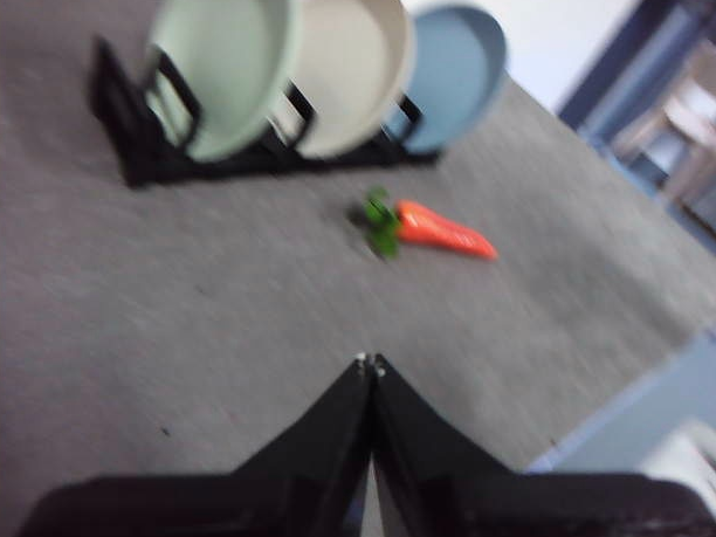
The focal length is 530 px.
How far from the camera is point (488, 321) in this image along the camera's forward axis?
54.4 cm

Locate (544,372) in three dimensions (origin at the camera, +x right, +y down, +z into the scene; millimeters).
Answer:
(185, 104, 526)

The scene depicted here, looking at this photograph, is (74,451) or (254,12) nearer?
(74,451)

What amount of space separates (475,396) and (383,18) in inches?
15.41

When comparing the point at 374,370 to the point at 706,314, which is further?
the point at 706,314

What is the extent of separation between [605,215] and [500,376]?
0.457 m

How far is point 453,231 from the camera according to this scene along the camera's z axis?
58.1 cm

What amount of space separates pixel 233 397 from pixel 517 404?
25.7 cm

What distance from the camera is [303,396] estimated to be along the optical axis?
39.6 centimetres

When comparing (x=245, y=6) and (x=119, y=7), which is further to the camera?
(x=119, y=7)

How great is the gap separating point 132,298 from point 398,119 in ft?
1.388

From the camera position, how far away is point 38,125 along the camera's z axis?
480mm

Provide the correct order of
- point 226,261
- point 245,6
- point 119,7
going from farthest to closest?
point 119,7 → point 245,6 → point 226,261

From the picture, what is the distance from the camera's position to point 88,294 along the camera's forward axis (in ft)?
1.272

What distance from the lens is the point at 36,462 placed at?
1.000 feet

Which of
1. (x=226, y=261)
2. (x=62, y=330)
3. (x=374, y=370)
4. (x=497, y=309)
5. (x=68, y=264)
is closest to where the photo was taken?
(x=374, y=370)

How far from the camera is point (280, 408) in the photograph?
0.384 metres

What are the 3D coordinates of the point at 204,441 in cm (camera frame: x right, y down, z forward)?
(-10.0, 11.2, 34.9)

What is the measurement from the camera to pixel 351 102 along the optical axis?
56.2 centimetres

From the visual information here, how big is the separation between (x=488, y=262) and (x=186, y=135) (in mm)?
353

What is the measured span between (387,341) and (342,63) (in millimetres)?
311

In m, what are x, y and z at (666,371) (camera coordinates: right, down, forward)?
(0.362, 0.121, 0.620)

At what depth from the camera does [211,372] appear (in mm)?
383
